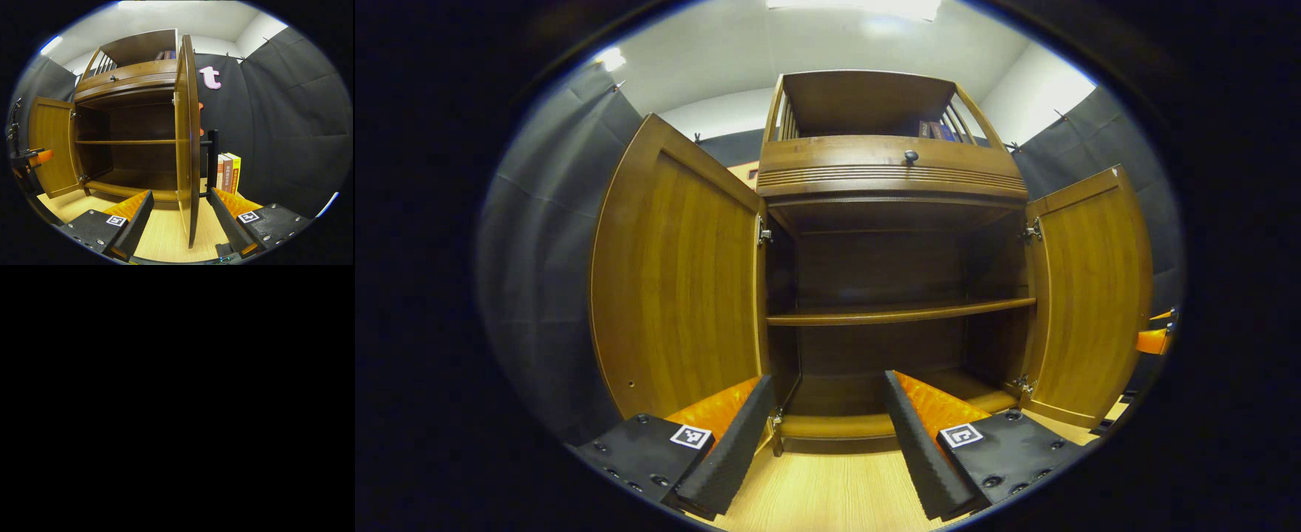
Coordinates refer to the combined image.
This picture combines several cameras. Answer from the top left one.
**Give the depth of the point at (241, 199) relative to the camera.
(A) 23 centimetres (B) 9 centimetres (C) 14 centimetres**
(B)

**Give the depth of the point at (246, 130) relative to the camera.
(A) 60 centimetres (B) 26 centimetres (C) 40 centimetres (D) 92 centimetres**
(D)

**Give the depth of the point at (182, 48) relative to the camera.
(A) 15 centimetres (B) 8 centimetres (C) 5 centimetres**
(A)

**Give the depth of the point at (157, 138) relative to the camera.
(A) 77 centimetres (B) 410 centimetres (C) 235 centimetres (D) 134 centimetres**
(A)

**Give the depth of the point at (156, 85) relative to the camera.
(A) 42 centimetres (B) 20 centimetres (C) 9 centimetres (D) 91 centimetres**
(A)

